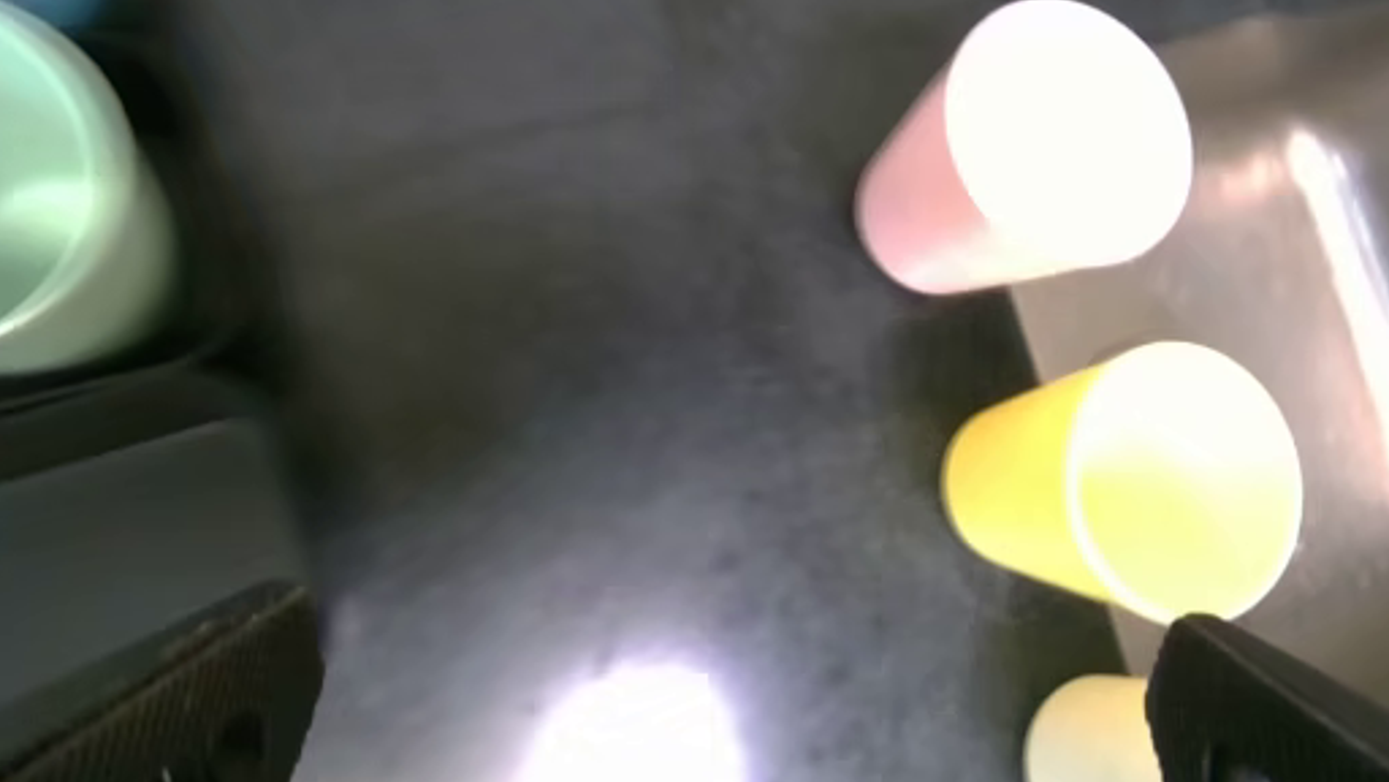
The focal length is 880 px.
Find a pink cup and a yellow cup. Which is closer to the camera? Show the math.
Pink cup: pixel (1024, 185), depth ≈ 25.5 cm
Yellow cup: pixel (1121, 476), depth ≈ 28.4 cm
Depths: 25.5 < 28.4
Closer to the camera: pink cup
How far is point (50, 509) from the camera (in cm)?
23.7
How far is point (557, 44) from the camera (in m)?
0.308
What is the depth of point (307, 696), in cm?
9.7
